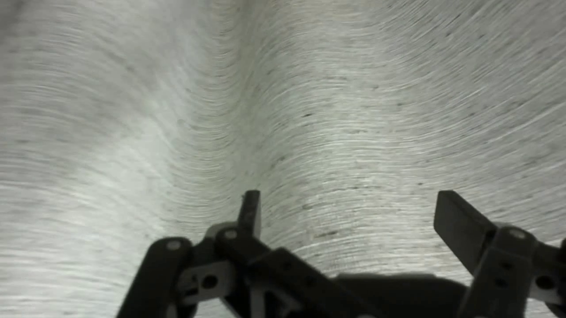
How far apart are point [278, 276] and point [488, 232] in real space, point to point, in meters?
0.087 m.
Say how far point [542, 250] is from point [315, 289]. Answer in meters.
0.088 m.
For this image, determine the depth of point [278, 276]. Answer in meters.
0.087 m.
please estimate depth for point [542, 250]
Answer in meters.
0.113 m.
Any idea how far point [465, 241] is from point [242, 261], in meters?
0.093 m.
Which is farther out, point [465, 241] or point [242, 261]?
Point [465, 241].
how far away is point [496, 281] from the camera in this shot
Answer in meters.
0.084 m.
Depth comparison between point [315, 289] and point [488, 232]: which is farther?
Point [488, 232].
